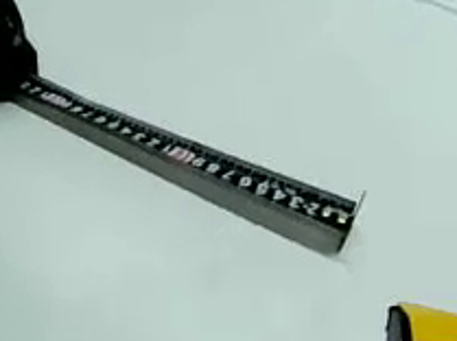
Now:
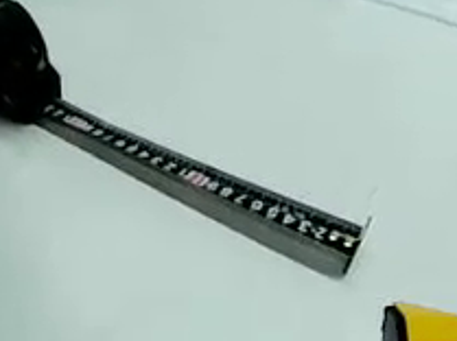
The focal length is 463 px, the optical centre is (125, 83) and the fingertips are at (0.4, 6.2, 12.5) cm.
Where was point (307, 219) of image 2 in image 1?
[298, 195]
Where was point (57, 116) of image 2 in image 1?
[34, 93]
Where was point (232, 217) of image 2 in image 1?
[220, 194]
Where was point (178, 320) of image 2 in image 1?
[167, 301]
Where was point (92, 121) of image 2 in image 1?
[71, 97]
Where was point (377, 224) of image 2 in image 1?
[369, 200]
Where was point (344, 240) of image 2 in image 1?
[338, 216]
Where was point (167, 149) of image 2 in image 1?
[149, 125]
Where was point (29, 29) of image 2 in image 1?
[5, 3]
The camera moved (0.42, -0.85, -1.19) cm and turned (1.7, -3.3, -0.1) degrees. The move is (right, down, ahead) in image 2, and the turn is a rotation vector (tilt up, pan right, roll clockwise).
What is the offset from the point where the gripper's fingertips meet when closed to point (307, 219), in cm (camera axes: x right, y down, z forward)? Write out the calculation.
In image 1: (298, 195)
Lens distortion: too large to triangulate
Depth by eye: about 22.7 cm
Right of the camera: about 9.7 cm
Down from the camera: about 7.3 cm
From the fingertips = (right, down, depth) - fingertips = (9.7, 7.3, 22.7) - (0.4, 6.2, 12.5) = (9.3, 1.1, 10.2) cm
Between the fingers? no
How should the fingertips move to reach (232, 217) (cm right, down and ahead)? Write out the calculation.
In image 1: (220, 194)
Lens distortion: too large to triangulate
Depth by eye: about 24.4 cm
Right of the camera: about 6.0 cm
Down from the camera: about 7.4 cm
From the fingertips = (right, down, depth) - fingertips = (6.0, 7.4, 24.4) - (0.4, 6.2, 12.5) = (5.6, 1.2, 11.9) cm
Between the fingers? no
